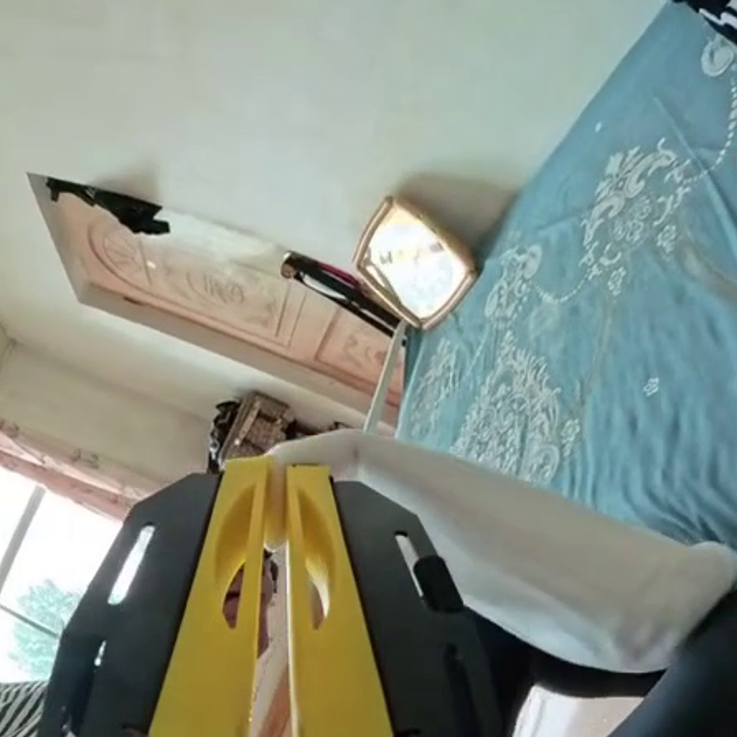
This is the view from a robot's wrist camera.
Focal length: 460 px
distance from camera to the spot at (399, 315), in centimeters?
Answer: around 247.7 centimeters
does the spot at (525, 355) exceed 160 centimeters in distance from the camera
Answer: no
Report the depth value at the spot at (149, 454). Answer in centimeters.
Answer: around 427.3 centimeters
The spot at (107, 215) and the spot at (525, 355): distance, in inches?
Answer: around 102.0 inches
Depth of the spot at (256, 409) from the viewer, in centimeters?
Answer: around 376.5 centimeters
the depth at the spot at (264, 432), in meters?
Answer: around 3.694 meters
